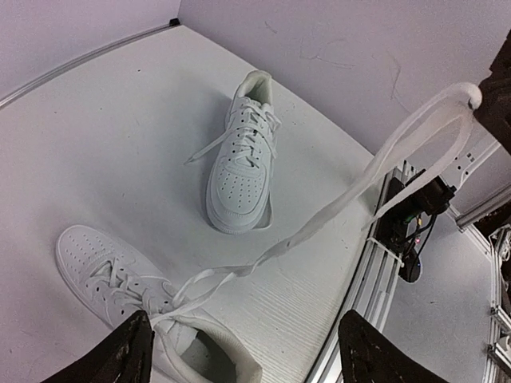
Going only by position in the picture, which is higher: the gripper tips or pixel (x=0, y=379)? the gripper tips
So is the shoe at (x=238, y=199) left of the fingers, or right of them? left
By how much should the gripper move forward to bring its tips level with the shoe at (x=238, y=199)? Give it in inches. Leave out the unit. 10.5
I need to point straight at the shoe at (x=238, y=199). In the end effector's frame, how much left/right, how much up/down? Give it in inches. left: 0.6 / down: 3.6
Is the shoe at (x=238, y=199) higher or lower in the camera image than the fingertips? higher
